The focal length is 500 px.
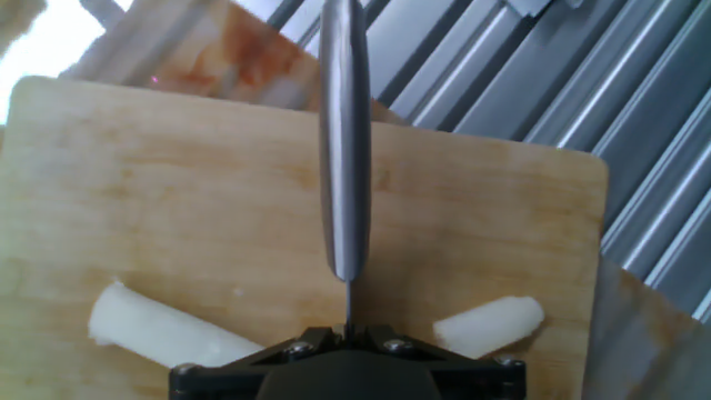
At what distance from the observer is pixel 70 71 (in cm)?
28.7

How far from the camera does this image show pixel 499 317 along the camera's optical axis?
0.893 ft

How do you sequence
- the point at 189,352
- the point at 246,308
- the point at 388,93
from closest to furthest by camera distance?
1. the point at 189,352
2. the point at 246,308
3. the point at 388,93

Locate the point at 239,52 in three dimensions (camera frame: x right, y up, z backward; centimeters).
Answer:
(-7.0, 8.4, -29.7)

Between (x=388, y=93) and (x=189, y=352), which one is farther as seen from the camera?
(x=388, y=93)

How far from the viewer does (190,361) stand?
0.253m

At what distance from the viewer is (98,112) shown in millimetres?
270

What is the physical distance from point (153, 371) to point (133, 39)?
0.187m

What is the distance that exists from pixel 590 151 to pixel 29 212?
1.064 ft

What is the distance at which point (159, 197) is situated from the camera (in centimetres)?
27.2

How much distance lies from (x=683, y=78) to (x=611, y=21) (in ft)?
0.196

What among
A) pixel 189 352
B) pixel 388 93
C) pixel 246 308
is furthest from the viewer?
pixel 388 93

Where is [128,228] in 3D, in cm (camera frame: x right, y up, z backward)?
(-12.3, -1.8, -27.0)

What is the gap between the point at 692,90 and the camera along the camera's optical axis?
12.72 inches

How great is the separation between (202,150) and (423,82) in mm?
137

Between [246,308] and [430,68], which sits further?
[430,68]

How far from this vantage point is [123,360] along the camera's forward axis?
26.9 cm

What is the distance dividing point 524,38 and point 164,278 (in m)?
0.256

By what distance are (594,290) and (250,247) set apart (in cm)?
21.0

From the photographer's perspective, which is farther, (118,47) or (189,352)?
(118,47)

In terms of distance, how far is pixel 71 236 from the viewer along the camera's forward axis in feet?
0.877

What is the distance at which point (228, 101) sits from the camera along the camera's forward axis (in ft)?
0.911

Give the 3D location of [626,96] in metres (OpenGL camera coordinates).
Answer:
(0.169, 0.063, -0.319)
